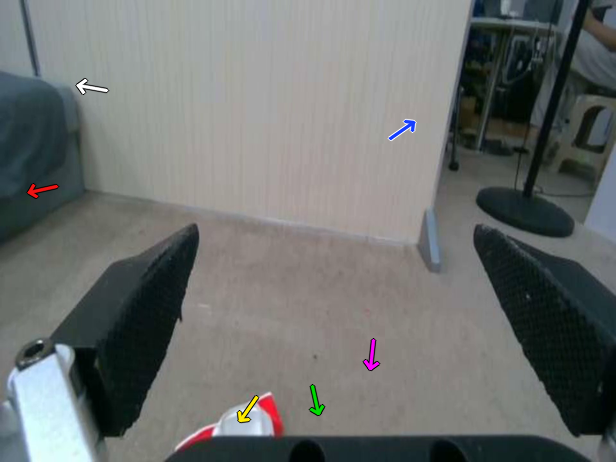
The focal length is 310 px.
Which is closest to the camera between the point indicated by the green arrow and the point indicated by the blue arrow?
point indicated by the green arrow
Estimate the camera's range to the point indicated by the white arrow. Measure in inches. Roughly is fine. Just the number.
42
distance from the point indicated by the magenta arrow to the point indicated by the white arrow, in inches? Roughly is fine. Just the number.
45
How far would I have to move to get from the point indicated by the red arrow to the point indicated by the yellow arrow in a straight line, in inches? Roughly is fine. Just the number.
36
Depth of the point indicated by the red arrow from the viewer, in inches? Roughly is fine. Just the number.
37
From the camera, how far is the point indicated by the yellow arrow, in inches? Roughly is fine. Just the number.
18
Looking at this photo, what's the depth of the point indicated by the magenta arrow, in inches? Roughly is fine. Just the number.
26
